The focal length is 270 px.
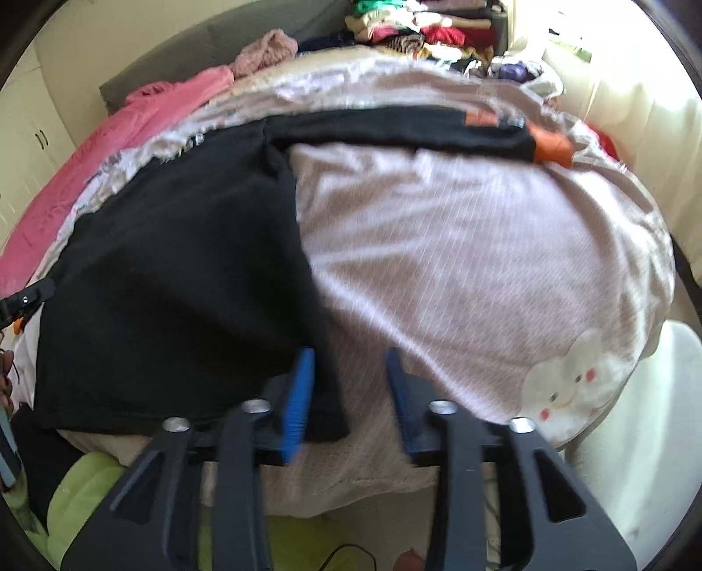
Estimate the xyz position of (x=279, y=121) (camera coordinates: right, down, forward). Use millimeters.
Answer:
(-97, -235, 317)

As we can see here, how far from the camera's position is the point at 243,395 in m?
0.131

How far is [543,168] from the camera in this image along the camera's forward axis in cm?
19.6

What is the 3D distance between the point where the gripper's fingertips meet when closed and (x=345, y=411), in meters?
0.028

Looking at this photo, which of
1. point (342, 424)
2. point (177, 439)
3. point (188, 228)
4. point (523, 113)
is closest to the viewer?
point (177, 439)

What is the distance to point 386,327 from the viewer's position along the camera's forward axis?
5.24 inches

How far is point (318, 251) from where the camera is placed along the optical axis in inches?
6.66

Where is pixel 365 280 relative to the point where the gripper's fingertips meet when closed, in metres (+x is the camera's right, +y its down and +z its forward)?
(0.008, -0.041, 0.021)

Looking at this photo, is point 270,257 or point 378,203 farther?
point 378,203

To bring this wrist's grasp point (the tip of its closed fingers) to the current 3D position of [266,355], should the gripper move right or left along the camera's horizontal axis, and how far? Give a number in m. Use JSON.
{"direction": "left", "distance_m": 0.045}

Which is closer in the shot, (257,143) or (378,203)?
(378,203)

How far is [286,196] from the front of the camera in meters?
0.192

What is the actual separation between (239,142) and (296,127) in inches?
3.33

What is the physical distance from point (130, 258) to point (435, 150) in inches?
11.86

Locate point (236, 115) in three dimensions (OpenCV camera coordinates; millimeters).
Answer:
(-224, -345, 421)

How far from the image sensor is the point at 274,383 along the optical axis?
3.60 inches

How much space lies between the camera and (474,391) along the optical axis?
0.121m

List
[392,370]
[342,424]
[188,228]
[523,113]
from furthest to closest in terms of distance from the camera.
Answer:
1. [523,113]
2. [188,228]
3. [342,424]
4. [392,370]

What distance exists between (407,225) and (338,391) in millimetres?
105

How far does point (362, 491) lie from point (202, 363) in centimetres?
12.9

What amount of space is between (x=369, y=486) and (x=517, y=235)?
0.188m

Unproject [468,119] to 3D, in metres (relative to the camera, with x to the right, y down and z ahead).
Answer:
(0.143, -0.202, 0.252)

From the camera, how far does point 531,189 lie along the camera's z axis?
0.176 metres

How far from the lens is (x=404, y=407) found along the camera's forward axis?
0.264 feet

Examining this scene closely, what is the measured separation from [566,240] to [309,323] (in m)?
0.185

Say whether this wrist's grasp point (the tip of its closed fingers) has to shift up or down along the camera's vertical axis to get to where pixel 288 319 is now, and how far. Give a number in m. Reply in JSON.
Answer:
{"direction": "up", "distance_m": 0.021}

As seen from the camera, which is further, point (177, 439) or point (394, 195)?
point (394, 195)
